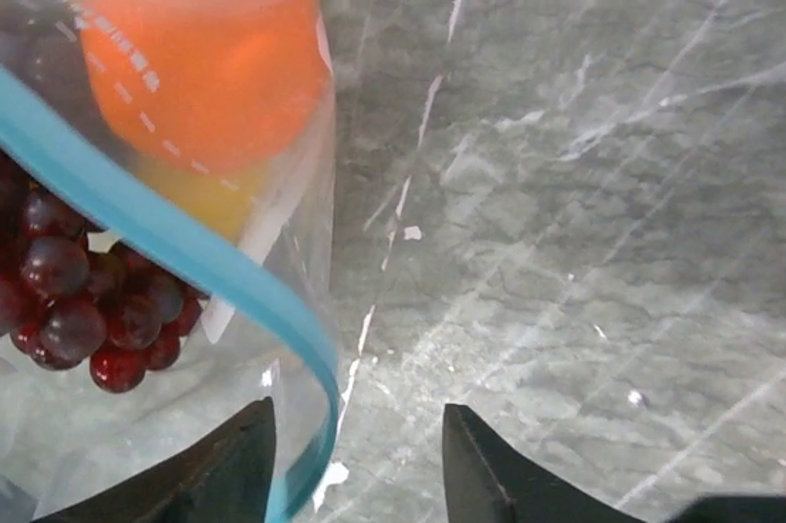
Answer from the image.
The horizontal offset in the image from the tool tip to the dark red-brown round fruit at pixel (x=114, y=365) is 9.7 cm left.
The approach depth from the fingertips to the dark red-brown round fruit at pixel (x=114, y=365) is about 6.0 cm.
